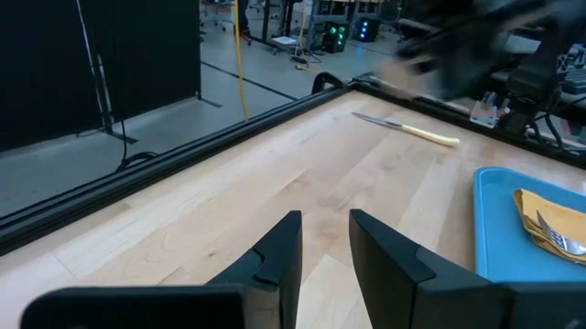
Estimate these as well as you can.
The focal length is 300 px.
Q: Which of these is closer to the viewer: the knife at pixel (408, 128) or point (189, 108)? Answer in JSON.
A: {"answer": "knife at pixel (408, 128)"}
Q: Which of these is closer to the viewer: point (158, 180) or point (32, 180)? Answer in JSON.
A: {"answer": "point (158, 180)"}
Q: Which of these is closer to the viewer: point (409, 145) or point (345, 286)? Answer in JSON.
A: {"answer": "point (345, 286)"}
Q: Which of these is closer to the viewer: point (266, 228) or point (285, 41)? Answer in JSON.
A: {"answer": "point (266, 228)"}
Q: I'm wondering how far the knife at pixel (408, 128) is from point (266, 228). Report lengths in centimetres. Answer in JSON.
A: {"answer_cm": 41.3}
